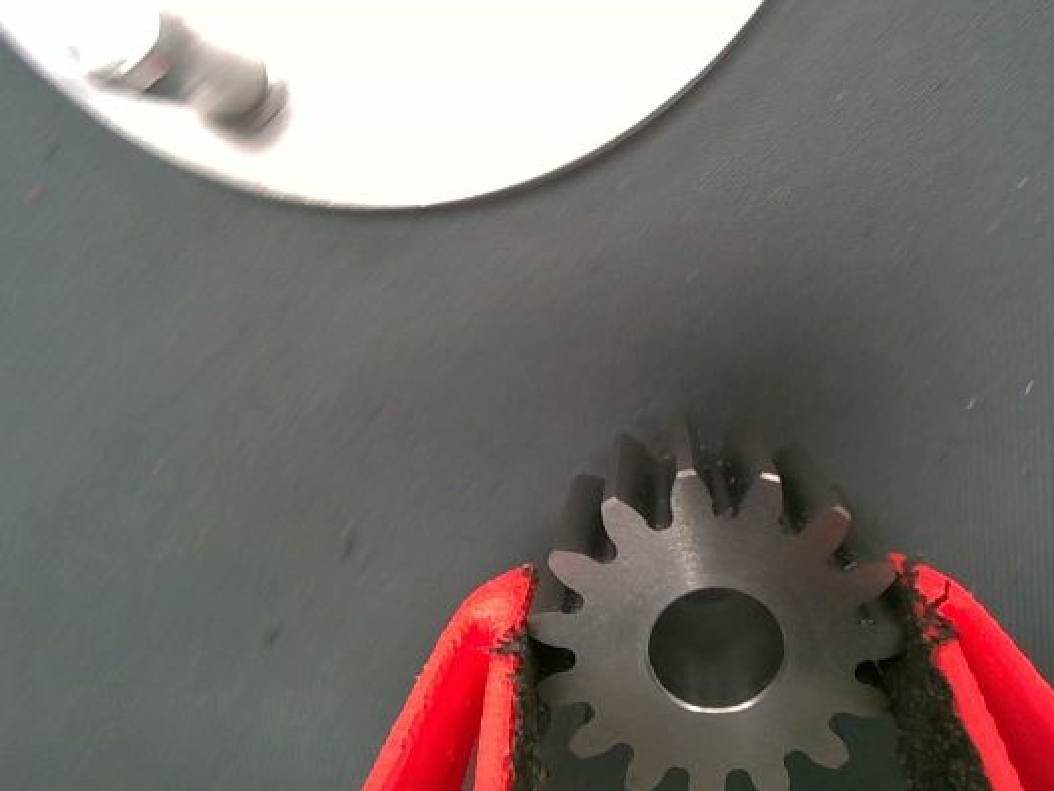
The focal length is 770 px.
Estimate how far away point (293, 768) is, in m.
0.14
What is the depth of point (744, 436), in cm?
9.8
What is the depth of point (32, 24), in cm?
10.5
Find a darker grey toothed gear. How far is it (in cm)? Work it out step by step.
Pixel: (718, 632)
Edges: (531, 630), (881, 607)
Span in pixels = √((881 - 531)² + (630 - 607)²) = 351 px
Real span ≈ 3.9 cm
Distance = focal length × real span / span in pixels = 770 × 3.9 / 351 = 8.6 cm
